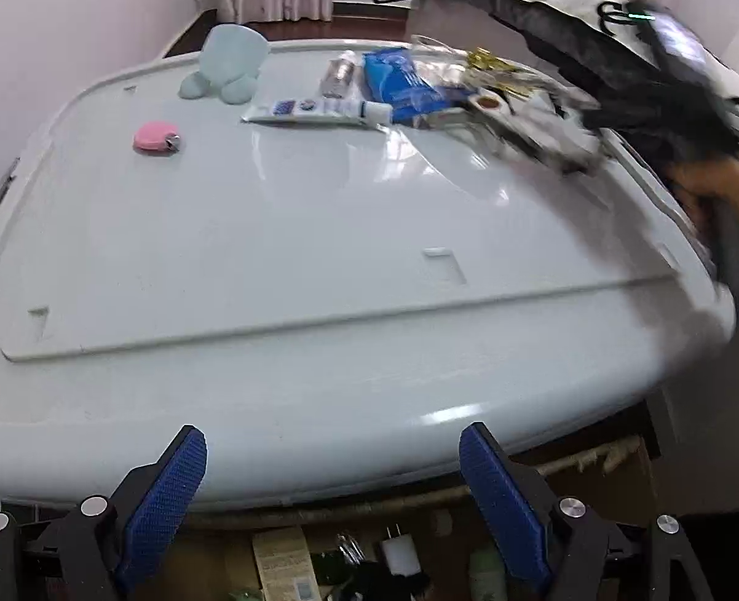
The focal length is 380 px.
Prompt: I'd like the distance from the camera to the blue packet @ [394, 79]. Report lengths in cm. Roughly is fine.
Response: around 29cm

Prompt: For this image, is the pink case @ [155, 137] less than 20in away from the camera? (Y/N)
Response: Y

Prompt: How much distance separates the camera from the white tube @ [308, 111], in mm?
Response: around 268mm

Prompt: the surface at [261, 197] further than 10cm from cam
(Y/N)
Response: Y

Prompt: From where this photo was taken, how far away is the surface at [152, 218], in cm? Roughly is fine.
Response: around 20cm

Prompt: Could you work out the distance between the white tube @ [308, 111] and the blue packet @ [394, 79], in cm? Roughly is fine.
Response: around 9cm

